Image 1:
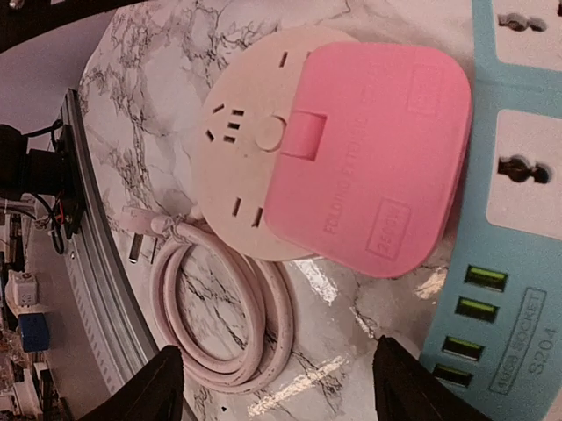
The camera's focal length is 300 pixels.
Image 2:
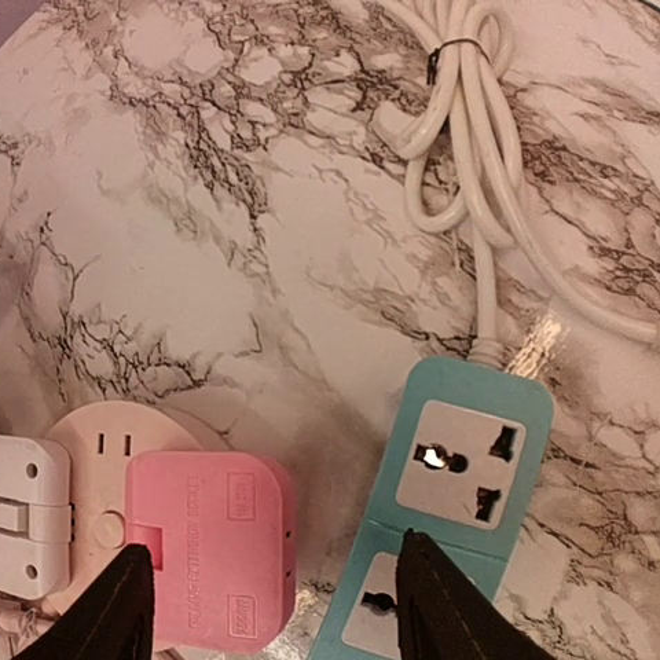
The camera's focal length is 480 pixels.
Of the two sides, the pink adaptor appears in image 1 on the right.
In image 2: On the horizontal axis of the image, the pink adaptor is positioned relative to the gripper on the left.
